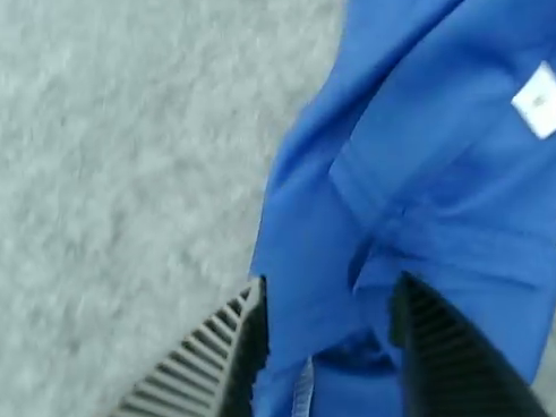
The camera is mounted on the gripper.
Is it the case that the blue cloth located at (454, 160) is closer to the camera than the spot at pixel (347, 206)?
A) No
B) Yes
B
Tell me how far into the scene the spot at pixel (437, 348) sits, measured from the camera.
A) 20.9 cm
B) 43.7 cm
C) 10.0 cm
C
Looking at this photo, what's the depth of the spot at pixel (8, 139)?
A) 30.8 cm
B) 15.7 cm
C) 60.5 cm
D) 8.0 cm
A
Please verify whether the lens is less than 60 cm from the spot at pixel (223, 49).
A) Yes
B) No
A
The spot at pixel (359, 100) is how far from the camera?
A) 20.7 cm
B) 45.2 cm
A
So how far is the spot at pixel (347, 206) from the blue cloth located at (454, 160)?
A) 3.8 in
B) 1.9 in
B
